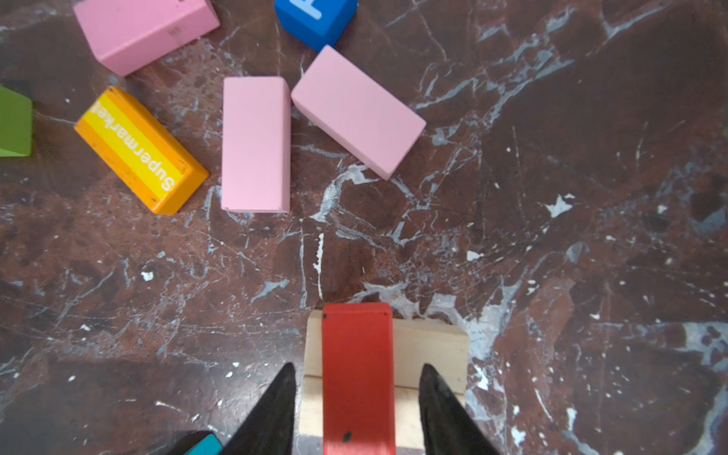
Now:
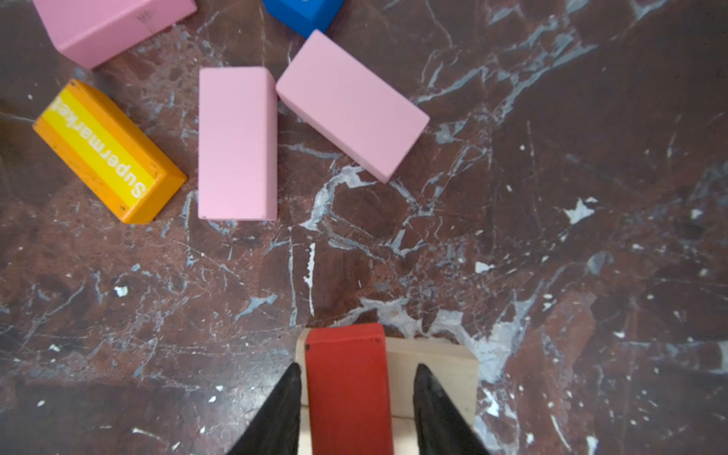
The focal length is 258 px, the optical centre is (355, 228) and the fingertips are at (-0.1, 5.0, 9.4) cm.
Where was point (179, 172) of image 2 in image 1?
[202, 169]
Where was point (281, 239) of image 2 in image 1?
[293, 229]
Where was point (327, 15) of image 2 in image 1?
[336, 32]
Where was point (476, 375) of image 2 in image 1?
[467, 351]
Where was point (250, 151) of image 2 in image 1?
[268, 150]
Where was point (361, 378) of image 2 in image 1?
[369, 351]
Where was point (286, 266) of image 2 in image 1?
[297, 254]
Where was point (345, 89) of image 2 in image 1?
[352, 97]
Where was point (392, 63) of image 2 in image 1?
[393, 74]
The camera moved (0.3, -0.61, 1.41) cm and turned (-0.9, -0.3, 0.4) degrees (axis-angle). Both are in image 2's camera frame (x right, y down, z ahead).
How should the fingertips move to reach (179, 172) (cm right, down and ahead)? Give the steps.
Match in image 1: (202, 169)
Lens distortion: small
With the camera's turn undone = (202, 169) rotated by (0.9, 0.3, -0.4) degrees = (203, 166)
Shift in x = 203 - 179 = 24 px
Pixels from centre = 203 - 355 = -152 px
Depth = (focal length · move right - pixels from centre · move ahead) / shift = (258 · 0.3 - (-152) · 1.41) / 24 = (77.4 - (-214.32)) / 24 = 291.72 / 24 = 12.2 cm
Right of the camera = (x - centre x) · depth / focal length = (179 - 355) · 12.2 / 258 = -8.3 cm
Down from the camera = (y - centre y) · depth / focal length = (172 - 228) · 12.2 / 258 = -2.6 cm
Offset = (right, down, depth) - fingertips = (-8.3, -2.6, 12.2) - (-0.1, 5.0, 9.4) = (-8.2, -7.6, 2.8) cm
Between the fingers? no
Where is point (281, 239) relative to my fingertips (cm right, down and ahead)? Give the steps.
Match in image 1: (293, 229)
Lens distortion: small, but non-square pixels can throw off triangulation
Depth ≈ 12.2 cm
Right of the camera = (x - centre x) · depth / focal length = (281 - 355) · 12.2 / 258 = -3.5 cm
Down from the camera = (y - centre y) · depth / focal length = (239 - 228) · 12.2 / 258 = 0.5 cm
Offset = (right, down, depth) - fingertips = (-3.5, 0.5, 12.2) - (-0.1, 5.0, 9.4) = (-3.4, -4.5, 2.8) cm
Between the fingers? no
